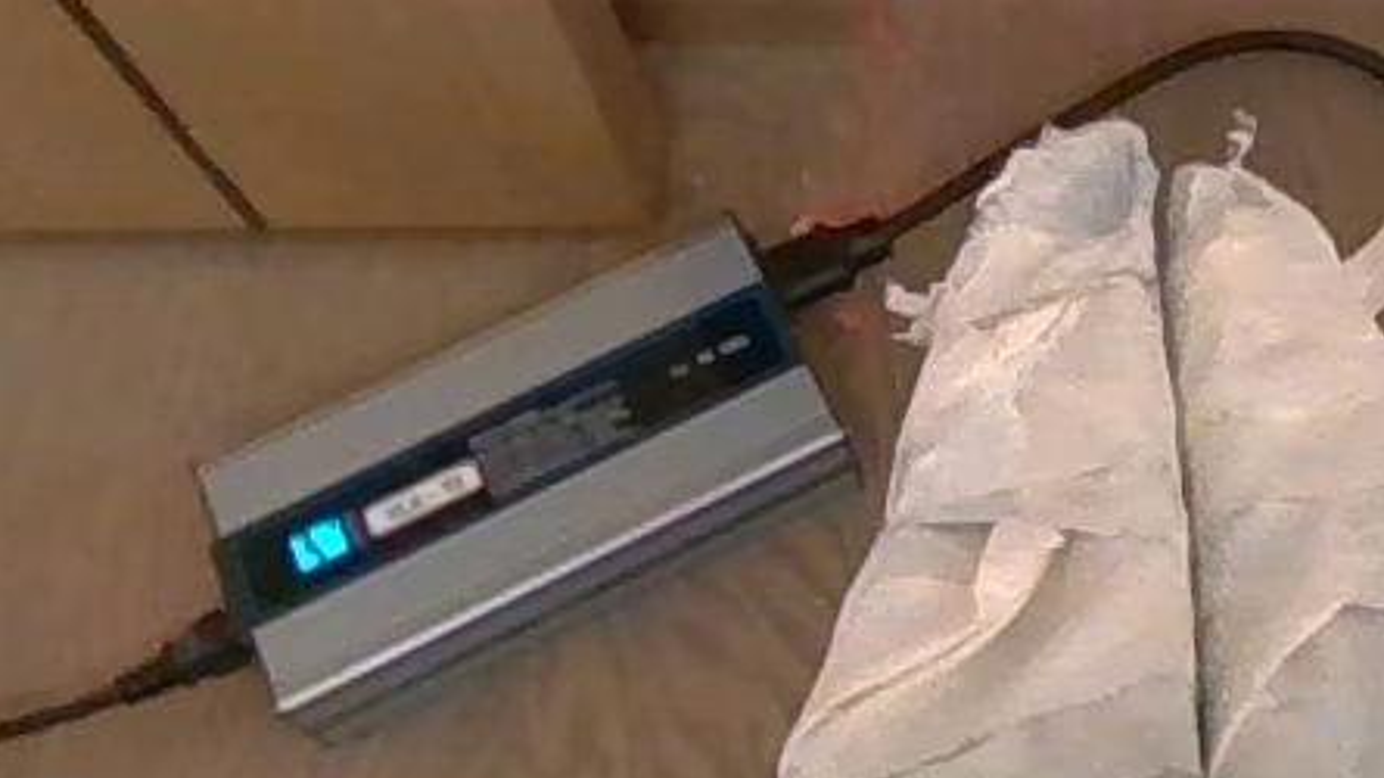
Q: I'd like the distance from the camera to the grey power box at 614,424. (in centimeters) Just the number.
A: 70.6
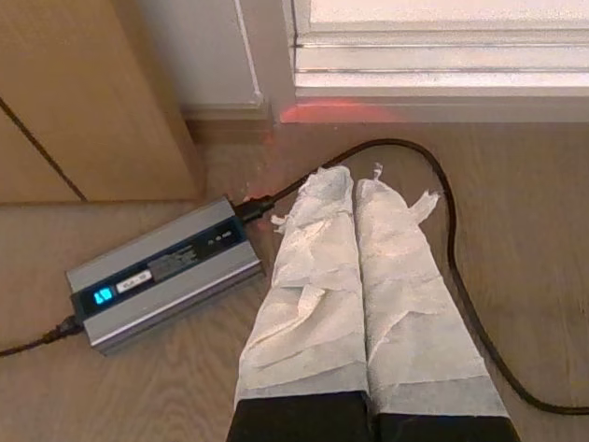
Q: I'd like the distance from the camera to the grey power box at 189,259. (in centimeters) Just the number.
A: 70.6
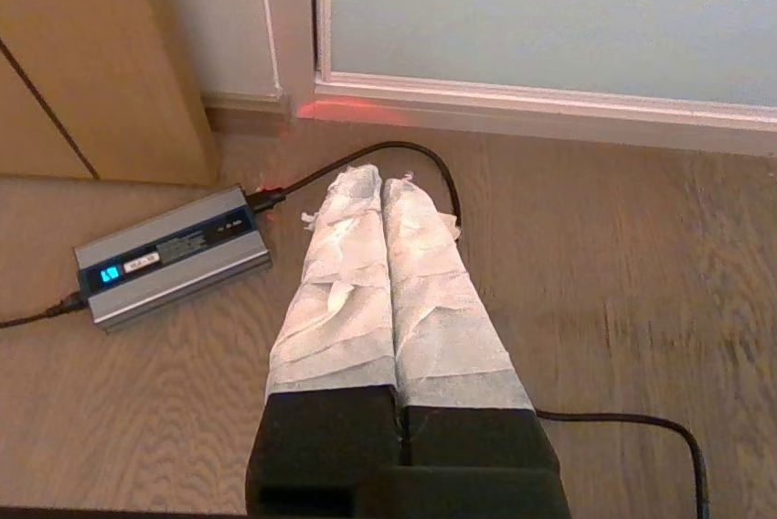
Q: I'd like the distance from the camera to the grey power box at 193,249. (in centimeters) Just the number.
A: 69.9
